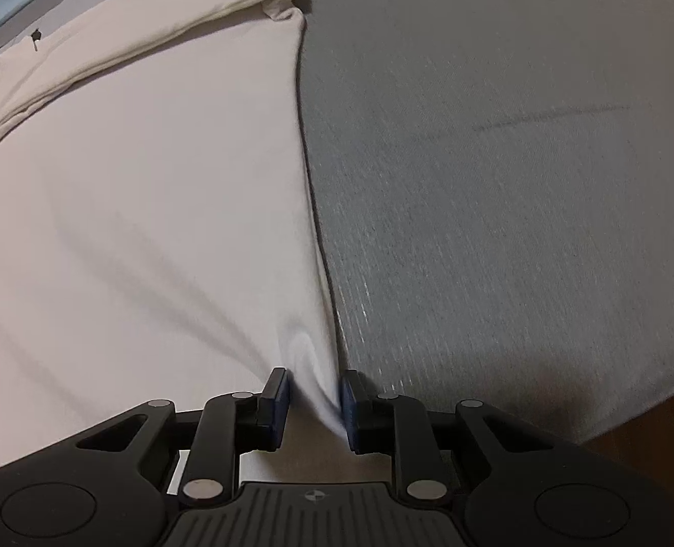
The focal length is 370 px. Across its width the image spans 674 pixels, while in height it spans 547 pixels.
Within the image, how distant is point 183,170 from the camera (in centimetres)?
21.4

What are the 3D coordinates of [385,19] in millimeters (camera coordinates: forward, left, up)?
(239, -39, 190)

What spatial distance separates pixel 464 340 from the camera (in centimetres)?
16.5

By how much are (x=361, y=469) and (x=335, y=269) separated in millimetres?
92

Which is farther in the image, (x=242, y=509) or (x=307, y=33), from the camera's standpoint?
(x=307, y=33)

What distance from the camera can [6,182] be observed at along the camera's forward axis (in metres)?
0.243

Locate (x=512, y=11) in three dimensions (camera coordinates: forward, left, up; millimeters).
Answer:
(234, -146, 214)

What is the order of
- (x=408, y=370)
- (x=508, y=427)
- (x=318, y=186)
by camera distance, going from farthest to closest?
(x=318, y=186) > (x=408, y=370) > (x=508, y=427)

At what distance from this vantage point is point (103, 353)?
0.183 meters

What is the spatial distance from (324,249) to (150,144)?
0.146 meters

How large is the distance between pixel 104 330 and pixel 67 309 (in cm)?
3.7

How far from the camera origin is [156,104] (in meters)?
0.238

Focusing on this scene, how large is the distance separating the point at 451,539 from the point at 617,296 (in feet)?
0.584

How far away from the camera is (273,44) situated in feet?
0.792

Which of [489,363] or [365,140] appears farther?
[365,140]

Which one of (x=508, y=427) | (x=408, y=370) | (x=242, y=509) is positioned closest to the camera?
(x=242, y=509)

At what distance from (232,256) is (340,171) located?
0.072 meters

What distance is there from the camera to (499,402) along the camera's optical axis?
15.5 centimetres

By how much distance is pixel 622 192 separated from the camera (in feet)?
0.586

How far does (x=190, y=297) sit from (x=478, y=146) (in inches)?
6.90

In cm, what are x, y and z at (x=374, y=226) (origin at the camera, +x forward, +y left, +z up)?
(18.7, -1.8, 2.3)

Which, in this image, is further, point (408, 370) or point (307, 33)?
point (307, 33)

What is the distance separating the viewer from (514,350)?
0.161 metres
